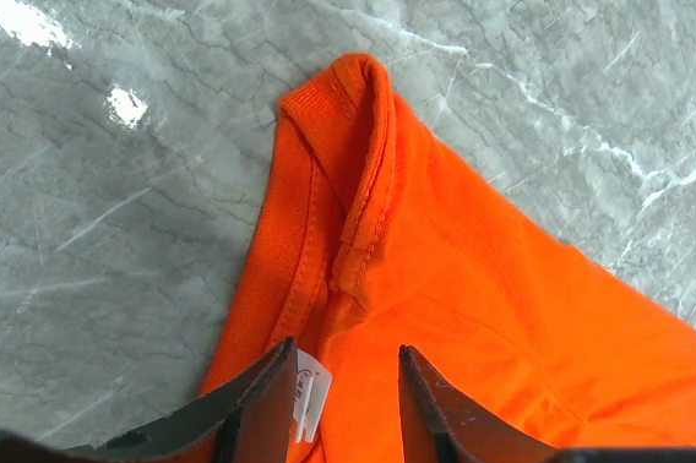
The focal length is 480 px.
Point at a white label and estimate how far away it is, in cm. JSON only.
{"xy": [314, 380], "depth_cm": 18.0}
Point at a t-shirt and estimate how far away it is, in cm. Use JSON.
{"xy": [385, 248], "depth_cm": 16.2}
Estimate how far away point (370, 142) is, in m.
0.149
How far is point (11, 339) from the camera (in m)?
0.139
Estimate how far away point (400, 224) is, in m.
0.165
